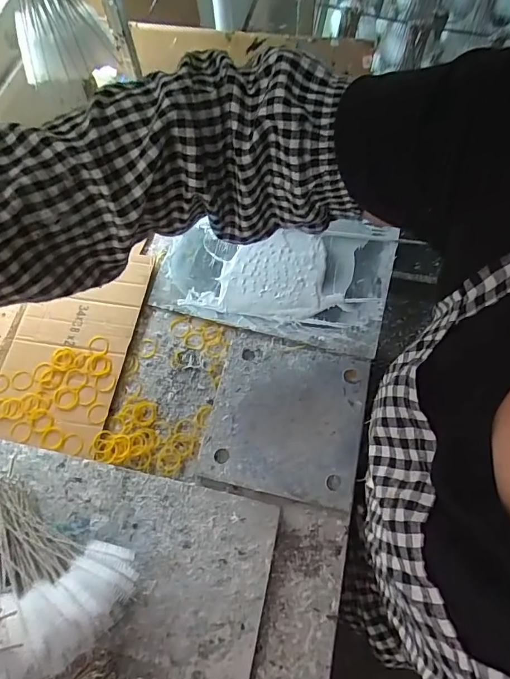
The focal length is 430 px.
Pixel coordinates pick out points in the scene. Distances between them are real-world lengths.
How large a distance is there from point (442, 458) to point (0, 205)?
0.31 metres

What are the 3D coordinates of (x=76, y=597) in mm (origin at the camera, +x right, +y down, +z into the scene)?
(-163, 236, 392)

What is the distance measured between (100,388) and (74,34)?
1.476ft

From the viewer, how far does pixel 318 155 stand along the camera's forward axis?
276 millimetres

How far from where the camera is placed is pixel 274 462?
1.720ft

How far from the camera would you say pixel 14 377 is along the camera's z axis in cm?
58.3

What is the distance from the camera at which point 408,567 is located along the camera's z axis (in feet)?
0.90

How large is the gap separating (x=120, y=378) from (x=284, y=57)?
0.44 metres

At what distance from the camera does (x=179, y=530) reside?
0.49 metres

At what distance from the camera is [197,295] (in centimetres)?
63.7

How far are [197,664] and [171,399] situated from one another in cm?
28.9

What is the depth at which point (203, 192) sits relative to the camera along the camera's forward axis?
291 mm

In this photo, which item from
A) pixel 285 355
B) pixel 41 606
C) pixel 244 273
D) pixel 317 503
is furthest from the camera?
pixel 244 273

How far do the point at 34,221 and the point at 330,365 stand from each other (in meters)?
0.42

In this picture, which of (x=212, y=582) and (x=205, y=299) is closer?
(x=212, y=582)

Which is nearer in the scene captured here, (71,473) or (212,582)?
(212,582)

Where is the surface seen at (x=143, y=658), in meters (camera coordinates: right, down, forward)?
(-0.114, 0.326, 0.439)

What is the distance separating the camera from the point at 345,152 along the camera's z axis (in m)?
0.28

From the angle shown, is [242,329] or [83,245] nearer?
[83,245]

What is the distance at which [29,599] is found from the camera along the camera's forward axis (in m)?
0.38

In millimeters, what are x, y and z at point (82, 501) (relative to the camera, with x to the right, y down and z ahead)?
(-203, 191, 507)

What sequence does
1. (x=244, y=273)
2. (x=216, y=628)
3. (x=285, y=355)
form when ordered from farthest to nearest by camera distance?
1. (x=244, y=273)
2. (x=285, y=355)
3. (x=216, y=628)

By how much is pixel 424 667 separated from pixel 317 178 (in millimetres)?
336
